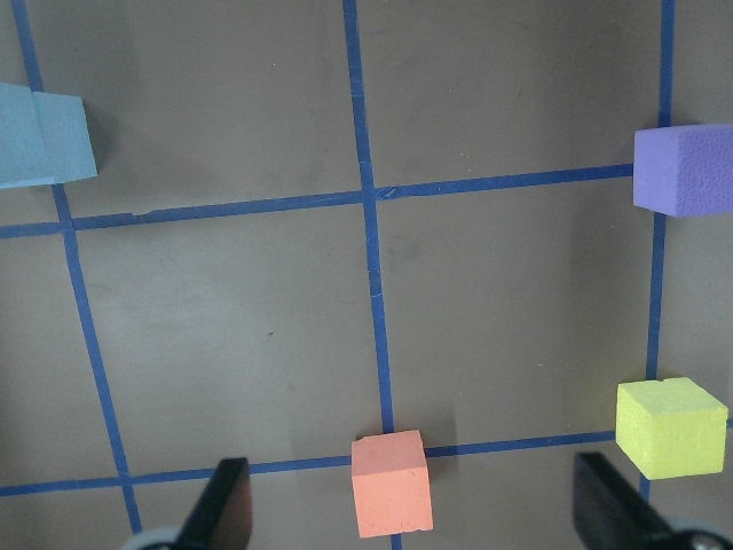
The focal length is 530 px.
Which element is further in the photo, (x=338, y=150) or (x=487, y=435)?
(x=487, y=435)

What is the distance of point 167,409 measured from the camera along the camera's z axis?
471mm

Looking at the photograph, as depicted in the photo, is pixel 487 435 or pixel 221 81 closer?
pixel 221 81

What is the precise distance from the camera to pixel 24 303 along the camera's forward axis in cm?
44.4

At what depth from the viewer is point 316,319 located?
1.482ft

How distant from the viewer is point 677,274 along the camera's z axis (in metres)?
0.45

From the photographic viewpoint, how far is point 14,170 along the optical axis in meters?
0.34

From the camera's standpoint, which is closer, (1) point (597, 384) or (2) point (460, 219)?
(2) point (460, 219)

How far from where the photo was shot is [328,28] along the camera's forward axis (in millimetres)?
394

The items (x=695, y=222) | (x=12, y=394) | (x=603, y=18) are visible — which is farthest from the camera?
(x=12, y=394)

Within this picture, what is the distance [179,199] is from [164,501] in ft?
0.93

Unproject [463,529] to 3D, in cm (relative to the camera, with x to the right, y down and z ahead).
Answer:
(9.0, 24.4, 50.9)

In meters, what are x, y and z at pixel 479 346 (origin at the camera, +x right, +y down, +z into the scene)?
(0.095, 0.062, 0.461)

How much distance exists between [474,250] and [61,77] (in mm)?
347

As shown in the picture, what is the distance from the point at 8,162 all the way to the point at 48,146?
30mm

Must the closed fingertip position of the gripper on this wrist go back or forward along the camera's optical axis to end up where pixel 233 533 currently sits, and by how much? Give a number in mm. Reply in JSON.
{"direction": "back", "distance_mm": 32}

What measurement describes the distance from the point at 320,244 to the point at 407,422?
179 mm

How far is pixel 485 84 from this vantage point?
40.6cm

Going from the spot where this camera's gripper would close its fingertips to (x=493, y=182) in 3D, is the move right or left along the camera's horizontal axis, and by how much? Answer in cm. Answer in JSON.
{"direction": "right", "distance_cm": 8.7}

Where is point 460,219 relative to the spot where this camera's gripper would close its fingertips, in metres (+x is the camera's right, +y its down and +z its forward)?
(0.063, -0.103, 0.272)

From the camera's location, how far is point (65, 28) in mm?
392

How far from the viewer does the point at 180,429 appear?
0.48 metres

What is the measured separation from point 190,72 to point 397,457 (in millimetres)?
344

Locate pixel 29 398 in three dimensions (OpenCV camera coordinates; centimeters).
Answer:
(-29.8, 10.8, 46.6)

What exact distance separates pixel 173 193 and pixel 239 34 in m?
0.13

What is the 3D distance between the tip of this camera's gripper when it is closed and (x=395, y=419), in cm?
32.6

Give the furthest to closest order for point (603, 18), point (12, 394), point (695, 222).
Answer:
point (12, 394) → point (695, 222) → point (603, 18)
